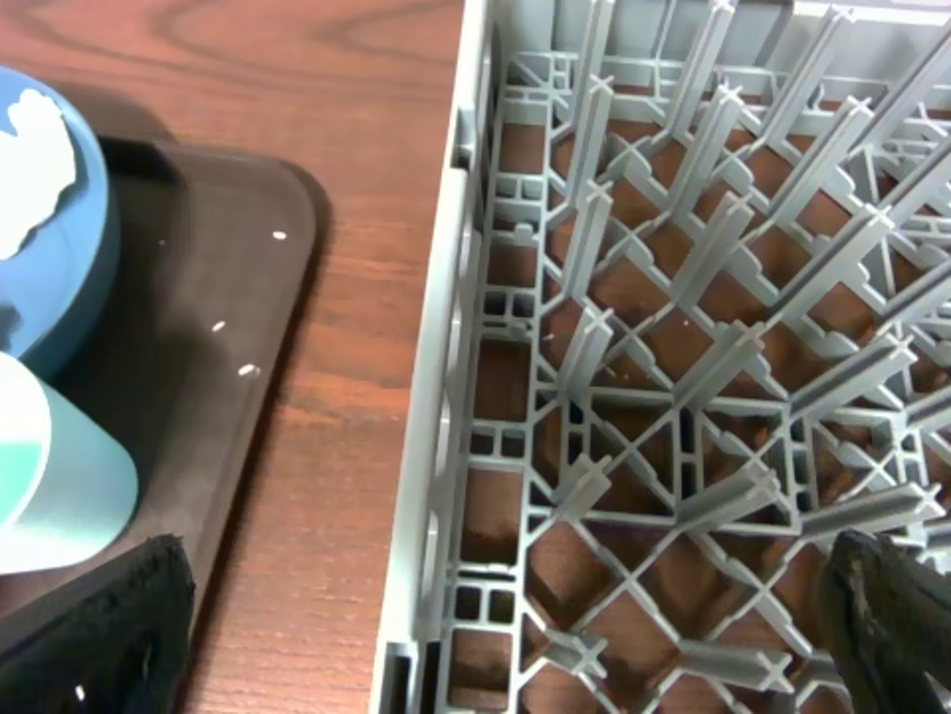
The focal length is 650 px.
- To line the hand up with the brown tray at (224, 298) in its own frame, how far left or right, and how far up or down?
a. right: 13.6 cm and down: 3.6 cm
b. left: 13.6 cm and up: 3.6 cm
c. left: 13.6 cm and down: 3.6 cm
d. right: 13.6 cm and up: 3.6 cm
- c
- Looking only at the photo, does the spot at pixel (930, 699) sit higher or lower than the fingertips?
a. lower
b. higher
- a
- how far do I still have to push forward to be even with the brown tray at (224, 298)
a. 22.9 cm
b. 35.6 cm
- a
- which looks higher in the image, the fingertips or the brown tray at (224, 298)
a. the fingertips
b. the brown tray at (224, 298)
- b
